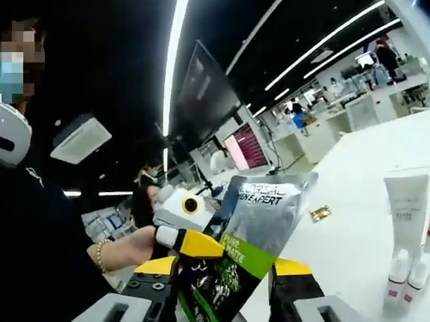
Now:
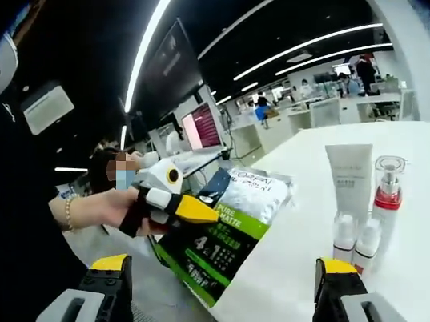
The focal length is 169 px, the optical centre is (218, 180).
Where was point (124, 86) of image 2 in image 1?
[159, 111]
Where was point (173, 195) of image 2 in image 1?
moved
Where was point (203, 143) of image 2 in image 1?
[250, 164]
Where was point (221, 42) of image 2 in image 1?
[244, 54]
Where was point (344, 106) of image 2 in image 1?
[377, 100]
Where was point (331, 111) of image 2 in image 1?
[366, 108]
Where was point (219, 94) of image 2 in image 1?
[254, 107]
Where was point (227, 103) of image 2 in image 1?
[264, 114]
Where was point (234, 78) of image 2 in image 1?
[265, 89]
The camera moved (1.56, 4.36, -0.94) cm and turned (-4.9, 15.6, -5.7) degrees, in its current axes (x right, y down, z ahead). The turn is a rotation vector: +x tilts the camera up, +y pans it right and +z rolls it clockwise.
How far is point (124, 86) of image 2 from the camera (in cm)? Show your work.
Match in image 1: (159, 111)
Lens distortion: too large to triangulate
Depth ≈ 279.6 cm
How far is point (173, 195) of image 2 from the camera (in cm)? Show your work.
Match in image 1: it moved, so can't triangulate
Depth ≈ 20.3 cm
